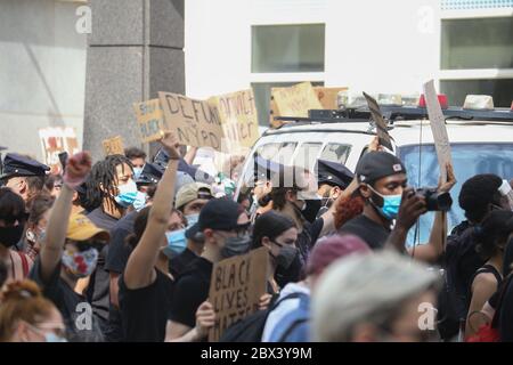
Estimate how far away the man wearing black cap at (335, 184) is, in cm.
1349.2
